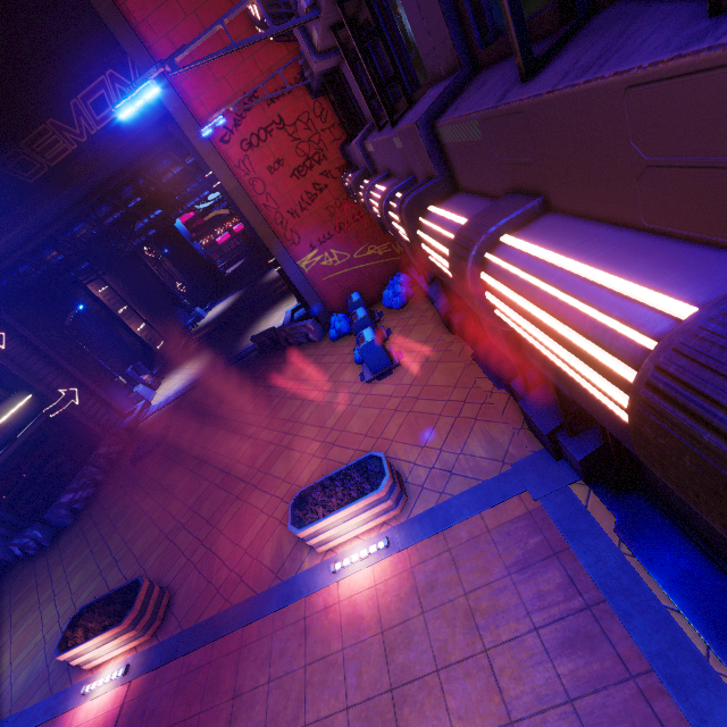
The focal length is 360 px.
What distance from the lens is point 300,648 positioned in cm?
597

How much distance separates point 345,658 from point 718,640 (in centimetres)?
459

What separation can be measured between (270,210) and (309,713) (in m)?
13.1

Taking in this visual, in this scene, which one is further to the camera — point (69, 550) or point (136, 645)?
point (69, 550)

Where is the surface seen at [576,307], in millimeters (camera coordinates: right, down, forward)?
(929, -245, 1585)

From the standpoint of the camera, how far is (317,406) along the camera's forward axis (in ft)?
37.2

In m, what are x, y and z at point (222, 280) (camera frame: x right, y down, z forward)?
(-17.52, -10.34, 45.03)

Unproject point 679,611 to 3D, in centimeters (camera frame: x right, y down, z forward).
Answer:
(352, 276, 405)

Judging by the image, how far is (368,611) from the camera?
5836 mm

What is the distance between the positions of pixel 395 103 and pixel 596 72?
5488mm

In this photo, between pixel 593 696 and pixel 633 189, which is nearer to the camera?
pixel 633 189

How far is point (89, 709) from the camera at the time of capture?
7.26m

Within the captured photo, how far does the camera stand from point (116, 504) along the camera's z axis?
13555 millimetres

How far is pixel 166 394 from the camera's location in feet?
68.6

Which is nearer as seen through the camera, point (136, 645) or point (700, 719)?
point (700, 719)

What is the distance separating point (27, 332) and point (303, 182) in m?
16.4

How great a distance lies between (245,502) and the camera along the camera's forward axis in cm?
959

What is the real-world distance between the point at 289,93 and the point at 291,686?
14.5 metres

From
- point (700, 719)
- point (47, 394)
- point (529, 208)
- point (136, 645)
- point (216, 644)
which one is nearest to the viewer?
point (529, 208)

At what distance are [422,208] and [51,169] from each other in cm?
1565

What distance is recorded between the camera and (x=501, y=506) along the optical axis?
599 centimetres

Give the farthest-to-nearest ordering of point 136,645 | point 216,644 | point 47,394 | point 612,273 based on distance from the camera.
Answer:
point 47,394
point 136,645
point 216,644
point 612,273

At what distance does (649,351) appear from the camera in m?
1.27
